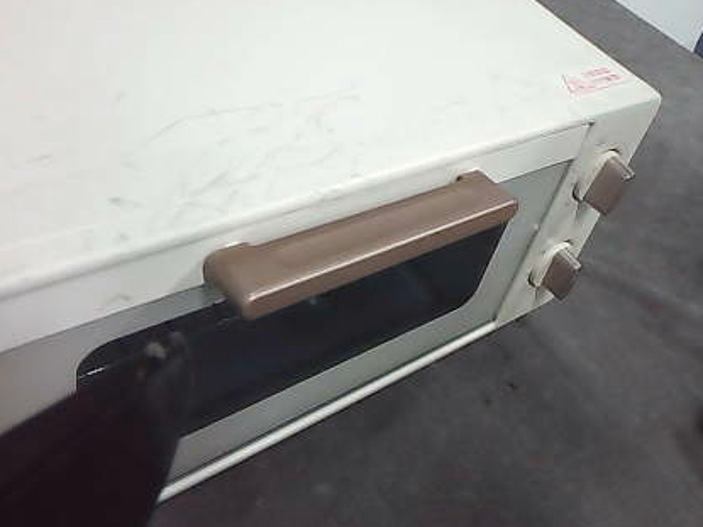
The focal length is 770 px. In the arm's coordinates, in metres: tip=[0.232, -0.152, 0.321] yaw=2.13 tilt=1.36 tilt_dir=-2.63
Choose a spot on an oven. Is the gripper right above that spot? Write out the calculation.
Oven: pixel (243, 121)
Going straight down, the gripper lands: below the image
Gap right in the image ≈ -0.071 m
Gap up in the image ≈ 0.186 m
Image right, in the arm's axes = (cos(yaw), sin(yaw)) = (cos(2.13), sin(2.13)) = (-0.531, 0.848)
Image up, in the arm's axes = (-sin(yaw), cos(yaw)) = (-0.848, -0.531)
Move = gap right × image right + gap up × image up = -0.071 × (-0.531, 0.848) + 0.186 × (-0.848, -0.531) = (-0.120, -0.159) m
Target = tip + move = (0.232, -0.152) + (-0.120, -0.159) = (0.112, -0.311) m
Distance to move = √((-0.120)² + (-0.159)²) = 0.199 m
Lined up (within 0.02 m)? 0.199 ≥ 0.02, so no
